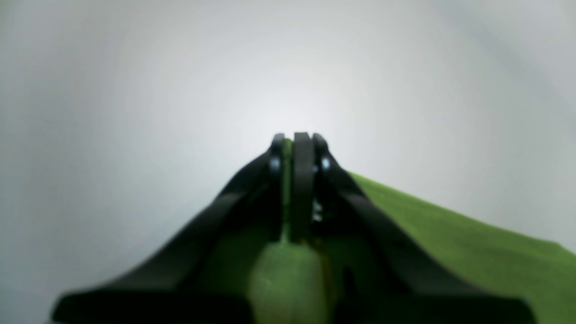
Taking depth into account, what's the distance between the spot at pixel (59, 58) and the spot at pixel (299, 127) (centimeters)? No need to be exact. -> 14 cm
Work out how far the spot at pixel (299, 127) is from the camera's viewpoint. (in centimeters) No need to be exact. -> 13 cm
How far away does the spot at pixel (86, 146) sit from the point where this was shot (centimeters)? No need to be exact. -> 12 cm
Estimate the distance between the camera and the spot at pixel (177, 201). (in centimeters) No need to be exact. -> 12 cm
is the spot at pixel (160, 240) closer than 6 cm to the camera -> no
Need depth of the spot at pixel (396, 31) from the camera. (in centimeters) No need to be exact. -> 16 cm
From where this photo was taken, how far away is the spot at pixel (496, 81) (centimeters)? No need to be exact. -> 15 cm
